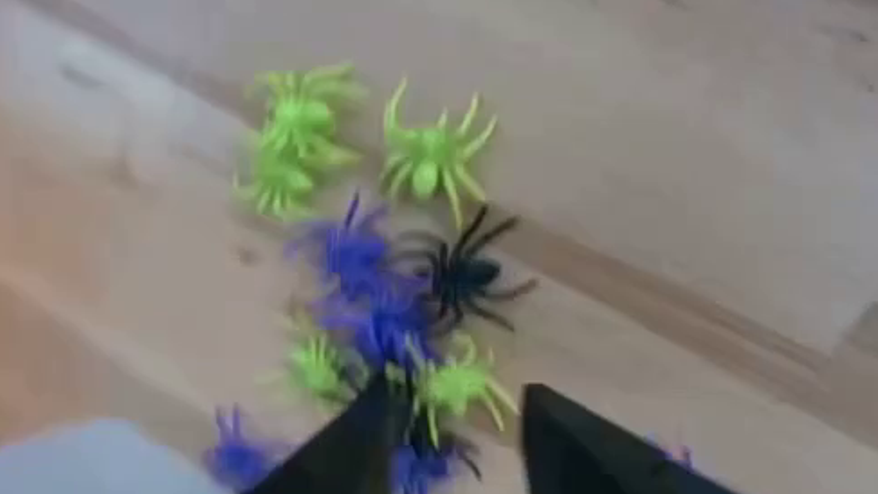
### how much further does the gripper need to advance to be level with the lime green spider at (300, 127)
about 2.1 inches

### My fingers vs the lime green spider at (300, 127): how far apart, left to right?
left by 1.5 inches

